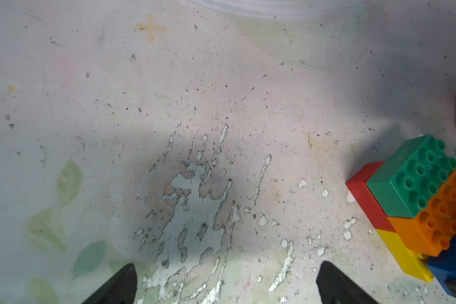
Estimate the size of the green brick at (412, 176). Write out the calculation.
Actual span ~ 6.8 cm
Edge pixels: (382, 208), (444, 143)
Apparent span = sqrt((444 - 382)**2 + (208 - 143)**2) = 90 px
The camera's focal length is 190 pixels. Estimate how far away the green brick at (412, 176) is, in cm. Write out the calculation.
Distance from the camera = focal length * actual span / apparent span = 190 * 6.8 / 90 = 14.4 cm
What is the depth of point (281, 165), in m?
0.164
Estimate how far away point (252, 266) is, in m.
0.149
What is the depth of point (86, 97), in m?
0.146
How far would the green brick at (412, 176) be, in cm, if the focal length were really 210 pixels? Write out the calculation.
Distance from the camera = focal length * actual span / apparent span = 210 * 6.8 / 90 = 15.9 cm
